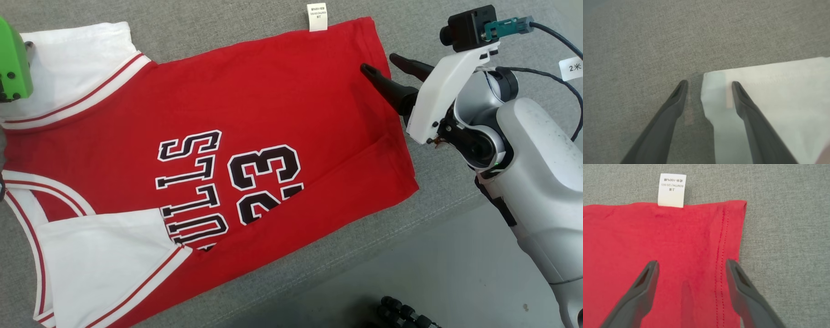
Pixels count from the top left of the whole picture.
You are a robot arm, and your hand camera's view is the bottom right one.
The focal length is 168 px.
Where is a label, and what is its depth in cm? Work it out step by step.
Location: (671, 190)
Edges: (670, 206), (673, 173)
Apparent size = √((673 − 670)² + (206 − 173)²) = 33 px
Physical size ≈ 3.2 cm
Distance from the camera = focal length × physical size / apparent size = 168 × 3.2 / 33 = 16.3 cm
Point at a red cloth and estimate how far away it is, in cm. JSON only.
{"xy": [603, 238], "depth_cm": 18.6}
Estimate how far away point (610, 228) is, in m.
0.187
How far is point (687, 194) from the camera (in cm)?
18.0
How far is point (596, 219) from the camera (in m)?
0.196
